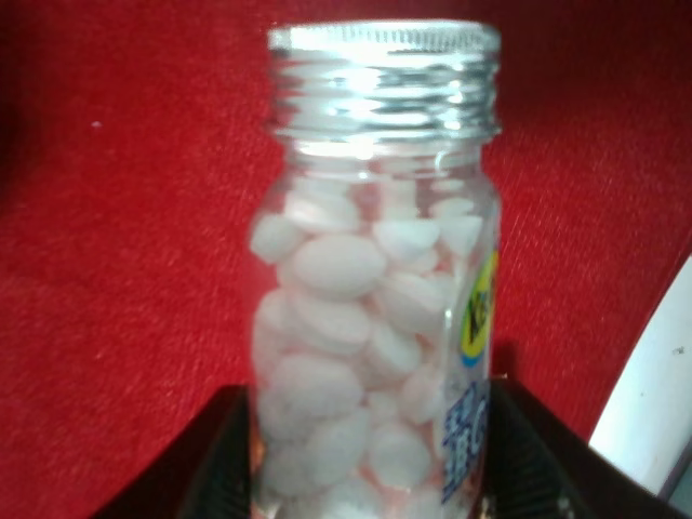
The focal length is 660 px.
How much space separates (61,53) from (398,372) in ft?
0.580

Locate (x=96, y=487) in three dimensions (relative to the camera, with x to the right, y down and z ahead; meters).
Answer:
(-0.097, 0.090, 0.259)

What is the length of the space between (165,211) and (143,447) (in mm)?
94

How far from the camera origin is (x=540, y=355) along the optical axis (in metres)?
0.249

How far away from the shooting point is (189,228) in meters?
0.231

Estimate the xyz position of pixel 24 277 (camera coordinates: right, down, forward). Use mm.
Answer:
(-113, 7, 234)

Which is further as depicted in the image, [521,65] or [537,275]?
[537,275]

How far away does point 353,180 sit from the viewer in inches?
3.58

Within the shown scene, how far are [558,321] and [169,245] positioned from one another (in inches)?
5.69

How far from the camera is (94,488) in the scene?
259 mm

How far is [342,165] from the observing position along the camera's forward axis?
0.300 feet

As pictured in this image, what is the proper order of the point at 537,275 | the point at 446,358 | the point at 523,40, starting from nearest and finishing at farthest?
1. the point at 446,358
2. the point at 523,40
3. the point at 537,275

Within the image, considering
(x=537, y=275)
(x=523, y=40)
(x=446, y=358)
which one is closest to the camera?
(x=446, y=358)

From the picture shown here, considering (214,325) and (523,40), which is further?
(214,325)

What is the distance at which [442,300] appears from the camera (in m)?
0.090

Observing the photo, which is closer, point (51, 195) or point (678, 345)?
point (51, 195)

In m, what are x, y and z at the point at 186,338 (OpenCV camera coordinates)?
(-0.059, 0.030, 0.243)

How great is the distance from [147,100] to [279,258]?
0.477ft

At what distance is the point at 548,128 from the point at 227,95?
10.9 cm

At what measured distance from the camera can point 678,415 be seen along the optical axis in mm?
258

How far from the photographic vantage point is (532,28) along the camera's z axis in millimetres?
216

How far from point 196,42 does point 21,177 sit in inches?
2.97

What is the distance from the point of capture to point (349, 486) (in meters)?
0.095
